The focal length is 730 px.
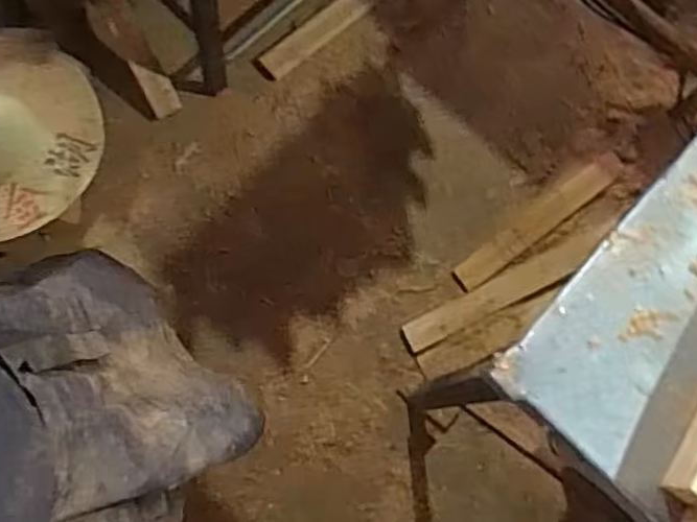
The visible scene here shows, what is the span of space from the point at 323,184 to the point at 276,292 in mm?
259

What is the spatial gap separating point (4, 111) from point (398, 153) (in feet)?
2.624

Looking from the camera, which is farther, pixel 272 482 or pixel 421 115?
pixel 421 115

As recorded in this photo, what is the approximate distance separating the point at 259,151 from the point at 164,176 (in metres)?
0.208

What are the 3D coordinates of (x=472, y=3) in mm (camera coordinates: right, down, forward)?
(282, -587, 1686)

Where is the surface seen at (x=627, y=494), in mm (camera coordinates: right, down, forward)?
(308, 258, 828)

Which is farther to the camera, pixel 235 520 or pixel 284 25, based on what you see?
pixel 284 25

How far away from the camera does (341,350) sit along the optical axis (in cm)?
148.2

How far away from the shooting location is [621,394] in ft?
2.783

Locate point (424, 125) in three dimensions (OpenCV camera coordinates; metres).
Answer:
(0.168, -0.299, 1.627)

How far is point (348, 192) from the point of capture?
1.575 m

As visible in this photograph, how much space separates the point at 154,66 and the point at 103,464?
1121mm

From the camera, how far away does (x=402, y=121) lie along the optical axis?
1.621 metres

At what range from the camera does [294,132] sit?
1.576 m

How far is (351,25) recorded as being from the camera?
161.0 centimetres

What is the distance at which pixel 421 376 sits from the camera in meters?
1.461

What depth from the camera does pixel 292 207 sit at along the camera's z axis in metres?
1.554

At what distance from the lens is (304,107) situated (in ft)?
5.226

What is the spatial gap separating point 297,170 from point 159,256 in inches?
13.60

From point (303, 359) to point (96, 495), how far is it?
88.2 centimetres

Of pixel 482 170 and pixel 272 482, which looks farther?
pixel 482 170
